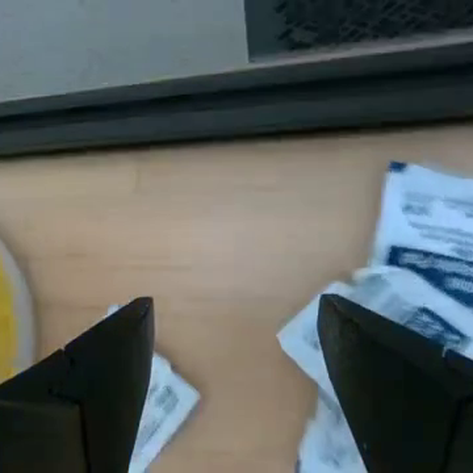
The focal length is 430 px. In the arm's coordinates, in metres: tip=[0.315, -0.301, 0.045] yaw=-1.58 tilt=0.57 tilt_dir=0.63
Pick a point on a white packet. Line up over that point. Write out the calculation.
White packet: at (468, 229)
Spot straight below the gripper: (266, 303)
Gap right in the image ≈ 0.061 m
Gap up in the image ≈ 0.024 m
Image right, in the arm's axes = (cos(yaw), sin(yaw)) = (cos(-1.58), sin(-1.58)) = (-0.009, -1.000)
Image up, in the arm's axes = (-sin(yaw), cos(yaw)) = (1.000, -0.009)
Move = gap right × image right + gap up × image up = 0.061 × (-0.009, -1.000) + 0.024 × (1.000, -0.009) = (0.023, -0.061) m
New position = tip + move = (0.315, -0.301) + (0.023, -0.061) = (0.338, -0.362) m
Length of the move = √(0.023² + (-0.061)²) = 0.065 m
Lined up to begin with (within 0.02 m)? 0.065 ≥ 0.02, so no
